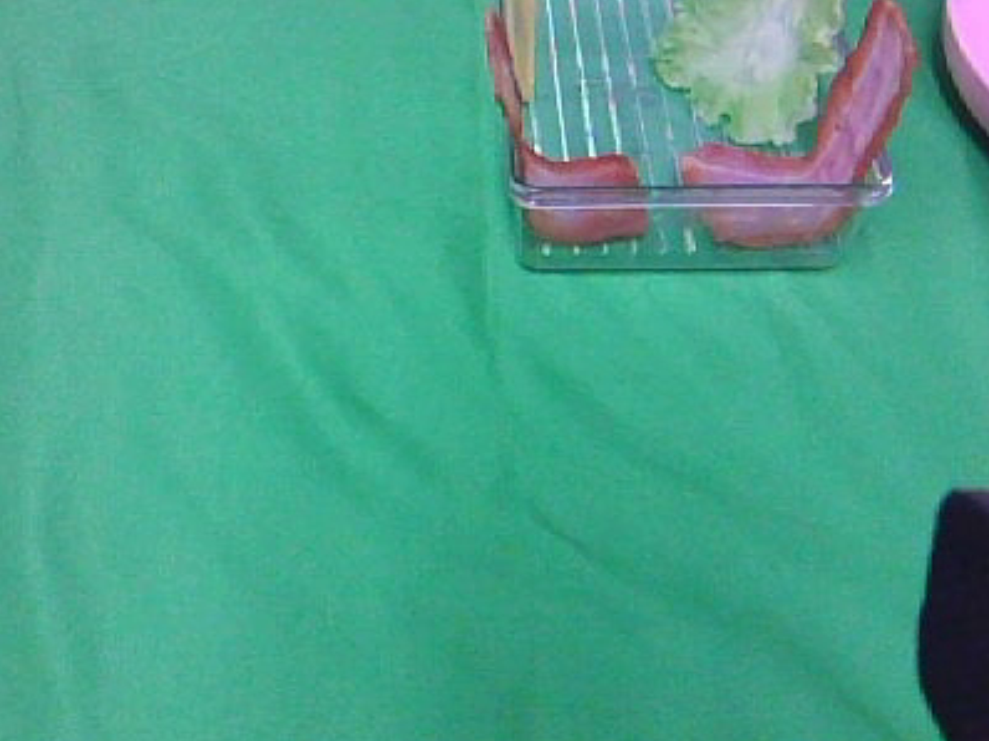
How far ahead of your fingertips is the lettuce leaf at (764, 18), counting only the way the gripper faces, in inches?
approximately 16.4in
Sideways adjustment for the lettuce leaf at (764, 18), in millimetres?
right 146mm
